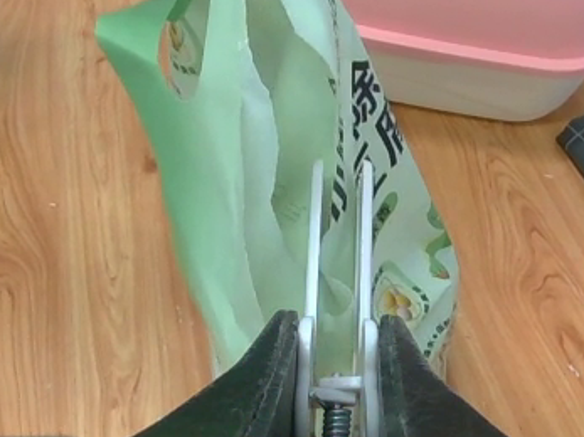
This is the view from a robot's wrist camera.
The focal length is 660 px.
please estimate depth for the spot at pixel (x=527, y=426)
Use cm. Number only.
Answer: 37.3
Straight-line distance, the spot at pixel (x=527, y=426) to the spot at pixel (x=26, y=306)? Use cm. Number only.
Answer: 32.0
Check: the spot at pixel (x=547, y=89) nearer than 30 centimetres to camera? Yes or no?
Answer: No
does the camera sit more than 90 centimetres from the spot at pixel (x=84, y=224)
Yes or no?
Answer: No
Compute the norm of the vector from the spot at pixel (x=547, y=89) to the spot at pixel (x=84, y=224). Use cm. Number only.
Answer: 34.8
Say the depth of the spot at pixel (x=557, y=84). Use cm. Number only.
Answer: 47.0
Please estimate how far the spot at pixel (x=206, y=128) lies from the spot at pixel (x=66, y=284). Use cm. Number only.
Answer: 30.3
